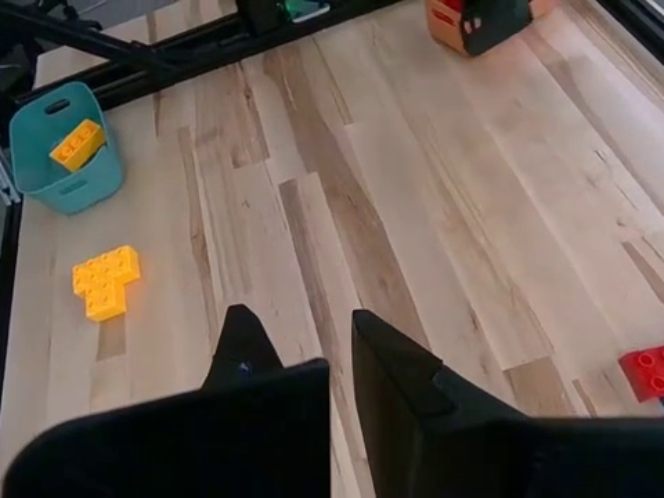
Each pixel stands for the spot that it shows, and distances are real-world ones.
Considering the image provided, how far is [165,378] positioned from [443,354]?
245 millimetres

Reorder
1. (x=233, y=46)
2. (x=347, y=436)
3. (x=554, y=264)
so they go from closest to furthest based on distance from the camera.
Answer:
(x=347, y=436) < (x=554, y=264) < (x=233, y=46)

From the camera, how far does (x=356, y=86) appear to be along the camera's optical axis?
1.733ft

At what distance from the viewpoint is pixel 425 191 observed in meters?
0.442

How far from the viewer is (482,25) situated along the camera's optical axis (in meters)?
0.377

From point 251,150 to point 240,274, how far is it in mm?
158

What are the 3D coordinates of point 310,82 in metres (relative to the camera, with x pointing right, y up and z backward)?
(-0.026, 0.203, -0.546)

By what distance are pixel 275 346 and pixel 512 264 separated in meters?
0.217

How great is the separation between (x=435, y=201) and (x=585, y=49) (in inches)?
9.77

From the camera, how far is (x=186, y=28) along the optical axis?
0.647 m

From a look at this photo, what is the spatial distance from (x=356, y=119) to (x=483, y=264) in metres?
0.218

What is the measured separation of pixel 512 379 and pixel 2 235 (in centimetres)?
57.6

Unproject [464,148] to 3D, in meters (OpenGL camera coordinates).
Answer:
(0.133, 0.101, -0.457)

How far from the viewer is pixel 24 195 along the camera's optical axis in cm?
55.0

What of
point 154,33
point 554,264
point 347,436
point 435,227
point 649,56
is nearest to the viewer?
point 347,436

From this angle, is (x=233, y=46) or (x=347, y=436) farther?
(x=233, y=46)

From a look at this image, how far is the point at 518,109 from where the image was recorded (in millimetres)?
467

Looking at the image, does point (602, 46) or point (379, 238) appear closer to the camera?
point (379, 238)

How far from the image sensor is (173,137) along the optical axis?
21.50 inches

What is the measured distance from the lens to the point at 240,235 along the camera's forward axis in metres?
0.458

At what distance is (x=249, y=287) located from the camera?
0.428 metres

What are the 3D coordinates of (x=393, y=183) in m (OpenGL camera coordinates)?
(0.061, 0.066, -0.454)

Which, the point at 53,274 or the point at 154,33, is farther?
the point at 154,33
